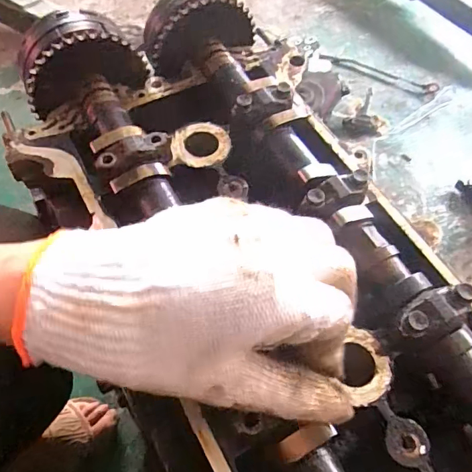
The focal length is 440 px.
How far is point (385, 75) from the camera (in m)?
1.317
